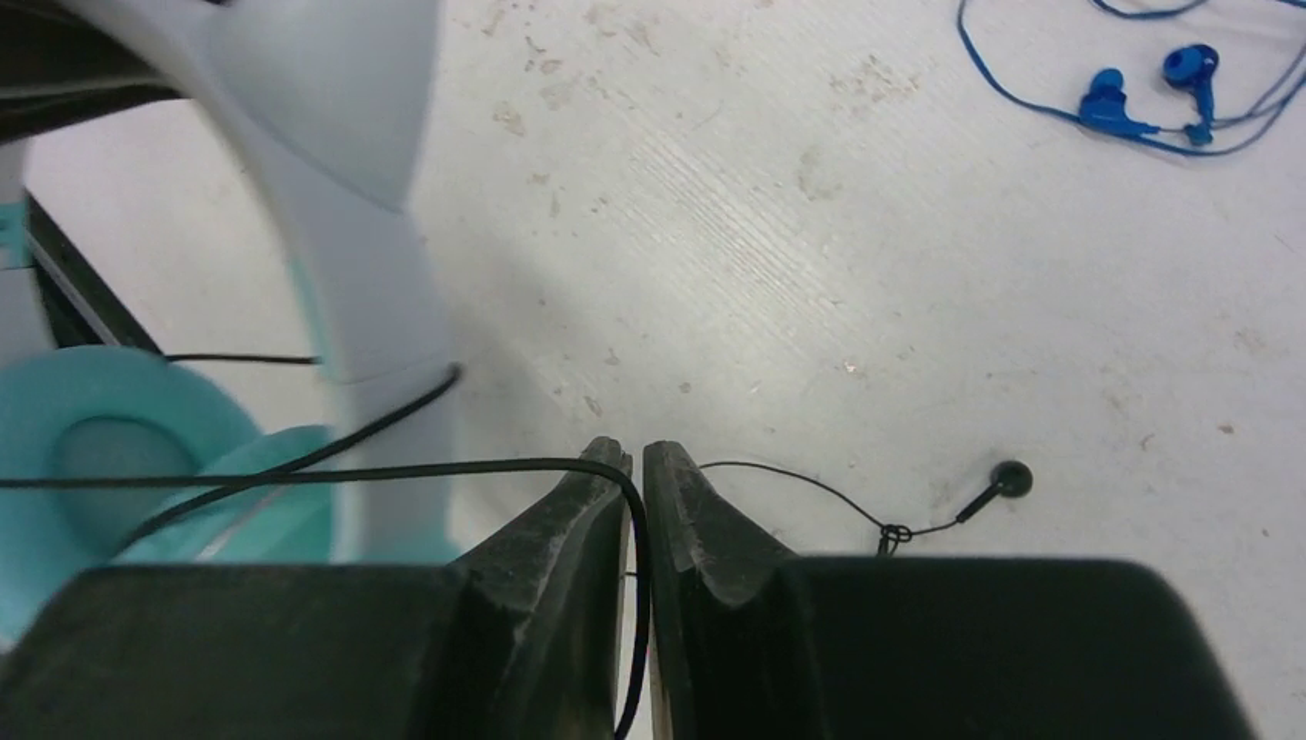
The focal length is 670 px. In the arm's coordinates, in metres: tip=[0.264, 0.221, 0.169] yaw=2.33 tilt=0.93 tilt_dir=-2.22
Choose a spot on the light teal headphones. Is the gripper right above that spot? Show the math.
Light teal headphones: at (301, 70)
Where the gripper would land: (713, 422)
Offset right in the image ≈ -0.047 m
Offset up in the image ≈ 0.067 m
Image right, in the arm's axes = (cos(yaw), sin(yaw)) = (cos(2.33), sin(2.33)) = (-0.688, 0.725)
Image up, in the arm's axes = (-sin(yaw), cos(yaw)) = (-0.725, -0.688)
Move = offset right × image right + offset up × image up = -0.047 × (-0.688, 0.725) + 0.067 × (-0.725, -0.688) = (-0.016, -0.080) m
Target = tip + move = (0.264, 0.221) + (-0.016, -0.080) = (0.248, 0.141) m
Distance to move = √((-0.016)² + (-0.080)²) = 0.082 m
Lined up (within 0.02 m)? 0.082 ≥ 0.02, so no
